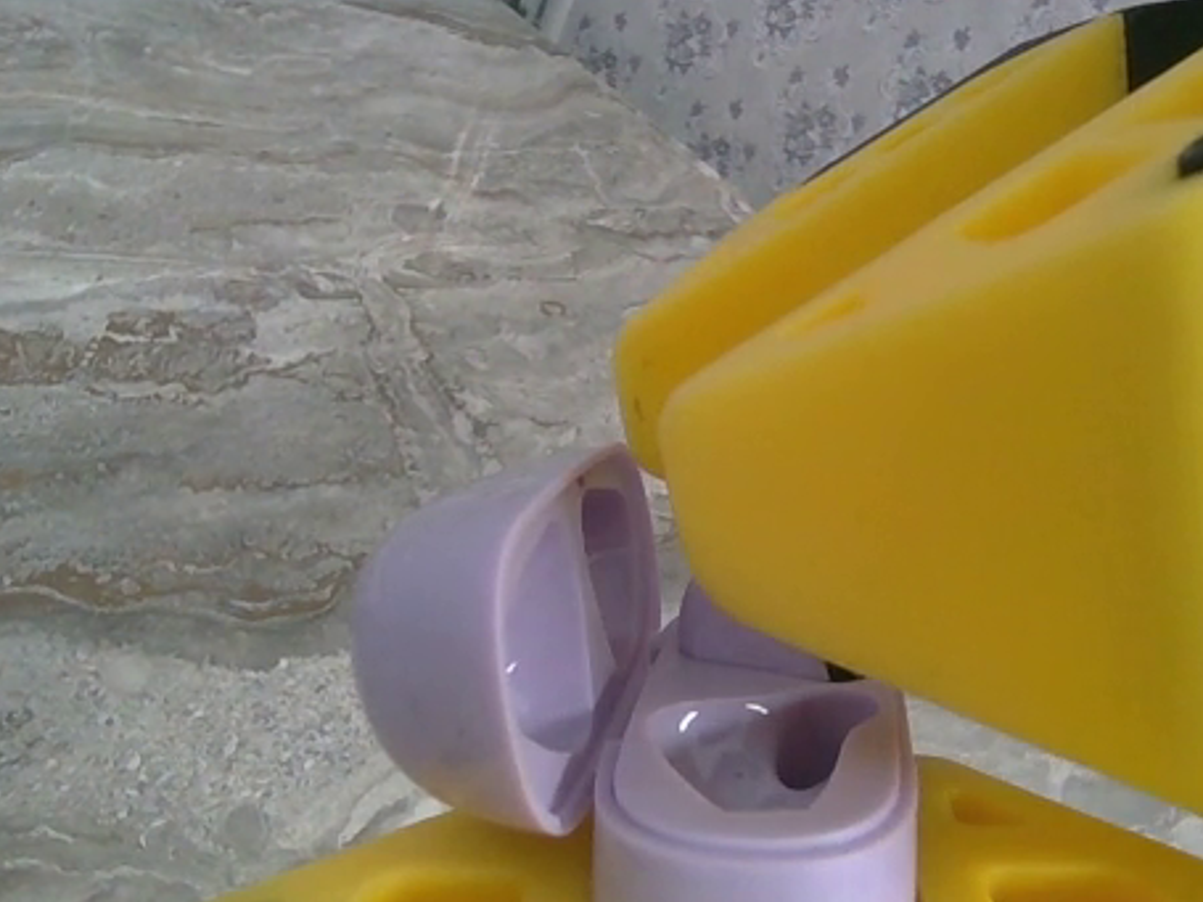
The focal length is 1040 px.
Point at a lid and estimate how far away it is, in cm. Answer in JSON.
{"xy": [506, 612], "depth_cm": 6.0}
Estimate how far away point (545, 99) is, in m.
0.650
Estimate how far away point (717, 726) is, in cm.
7.3
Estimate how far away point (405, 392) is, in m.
0.406
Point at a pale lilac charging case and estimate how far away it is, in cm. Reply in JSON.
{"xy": [746, 781], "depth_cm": 7.3}
